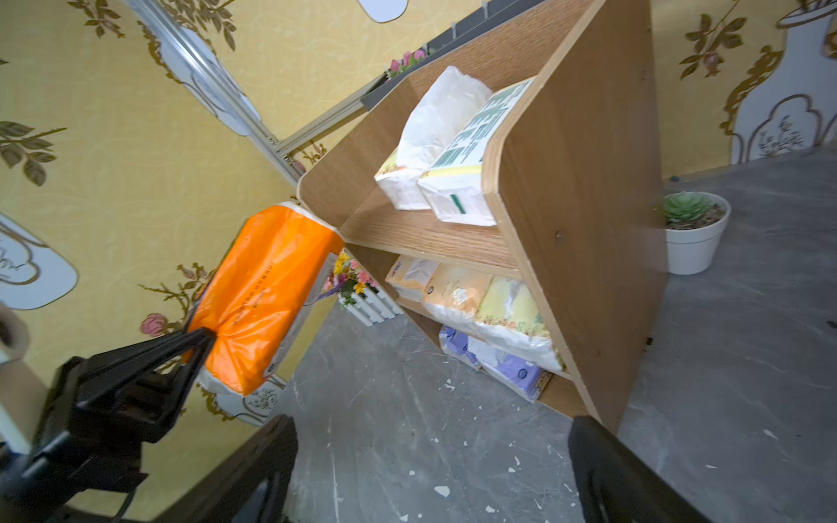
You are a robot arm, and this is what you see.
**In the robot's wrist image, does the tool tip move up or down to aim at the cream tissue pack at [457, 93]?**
up

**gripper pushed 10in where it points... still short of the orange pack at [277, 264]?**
no

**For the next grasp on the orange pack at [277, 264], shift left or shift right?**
left

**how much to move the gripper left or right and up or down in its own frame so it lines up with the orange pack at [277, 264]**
left by 5.3in / down by 1.1in

